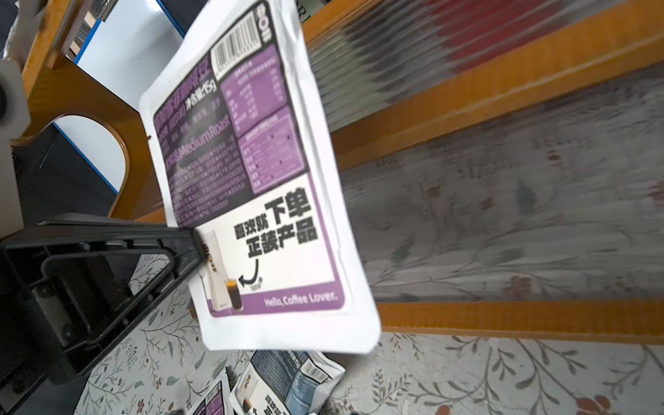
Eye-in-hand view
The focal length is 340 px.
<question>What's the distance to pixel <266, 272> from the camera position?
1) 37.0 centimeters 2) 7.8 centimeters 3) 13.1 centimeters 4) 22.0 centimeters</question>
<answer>3</answer>
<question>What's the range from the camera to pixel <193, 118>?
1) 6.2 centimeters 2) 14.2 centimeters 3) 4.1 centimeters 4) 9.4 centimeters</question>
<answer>2</answer>
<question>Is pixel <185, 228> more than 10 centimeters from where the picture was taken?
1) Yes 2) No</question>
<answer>1</answer>
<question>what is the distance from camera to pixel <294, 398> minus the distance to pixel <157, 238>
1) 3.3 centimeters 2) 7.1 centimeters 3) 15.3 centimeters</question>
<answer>3</answer>
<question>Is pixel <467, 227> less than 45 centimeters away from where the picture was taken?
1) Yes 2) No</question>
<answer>1</answer>
